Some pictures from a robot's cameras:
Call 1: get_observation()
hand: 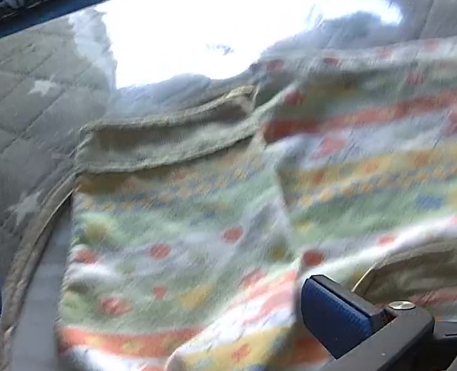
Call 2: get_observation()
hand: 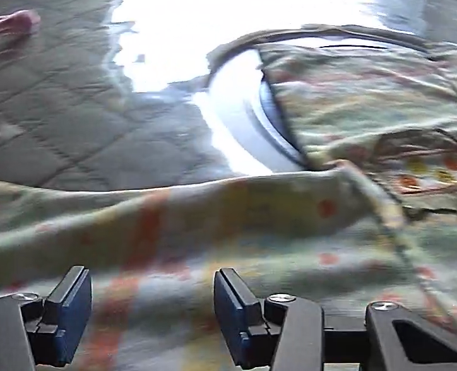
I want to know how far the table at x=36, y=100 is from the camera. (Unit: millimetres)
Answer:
318
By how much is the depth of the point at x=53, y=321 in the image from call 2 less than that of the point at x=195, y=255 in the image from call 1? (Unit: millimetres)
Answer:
102
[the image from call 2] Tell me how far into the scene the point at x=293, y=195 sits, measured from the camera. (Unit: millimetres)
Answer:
227
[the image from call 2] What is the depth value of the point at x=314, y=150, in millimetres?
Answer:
275
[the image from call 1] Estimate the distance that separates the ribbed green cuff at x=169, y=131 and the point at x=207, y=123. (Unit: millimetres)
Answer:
23
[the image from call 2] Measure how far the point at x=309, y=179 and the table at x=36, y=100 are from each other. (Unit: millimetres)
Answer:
207
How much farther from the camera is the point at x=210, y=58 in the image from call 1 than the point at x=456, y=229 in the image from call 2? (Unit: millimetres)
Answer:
88
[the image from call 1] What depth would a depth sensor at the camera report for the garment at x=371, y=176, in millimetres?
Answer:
220
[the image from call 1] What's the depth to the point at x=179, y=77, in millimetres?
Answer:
299
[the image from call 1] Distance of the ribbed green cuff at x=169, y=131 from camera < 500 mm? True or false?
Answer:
True
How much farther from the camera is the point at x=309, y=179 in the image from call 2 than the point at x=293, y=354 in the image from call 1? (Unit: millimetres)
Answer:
75
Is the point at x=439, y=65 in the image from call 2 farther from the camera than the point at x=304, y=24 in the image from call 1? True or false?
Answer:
True
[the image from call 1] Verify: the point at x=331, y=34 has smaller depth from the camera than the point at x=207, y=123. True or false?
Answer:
False
